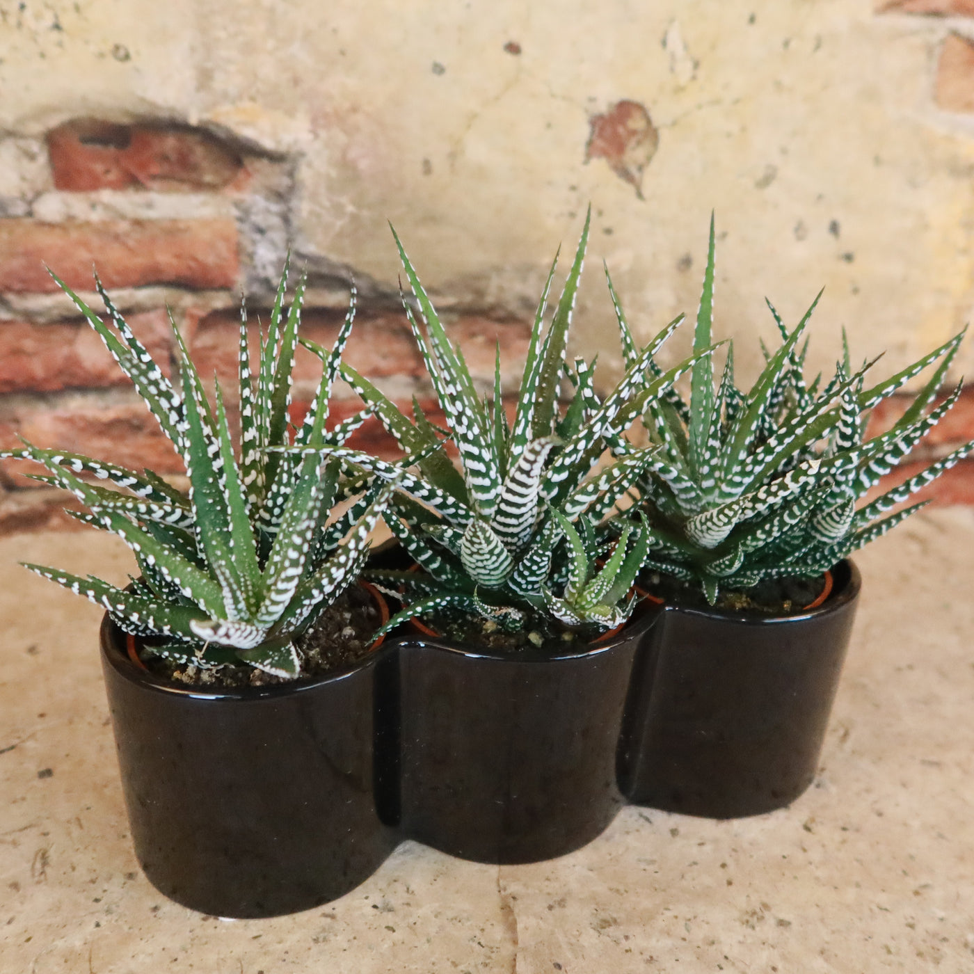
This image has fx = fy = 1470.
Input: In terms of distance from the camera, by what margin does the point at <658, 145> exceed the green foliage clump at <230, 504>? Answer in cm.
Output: 23.7
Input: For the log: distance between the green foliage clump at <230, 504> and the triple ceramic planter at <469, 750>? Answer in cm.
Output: 10.0
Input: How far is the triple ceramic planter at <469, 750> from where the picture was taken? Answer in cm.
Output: 39.8
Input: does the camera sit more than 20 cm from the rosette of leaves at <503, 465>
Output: yes
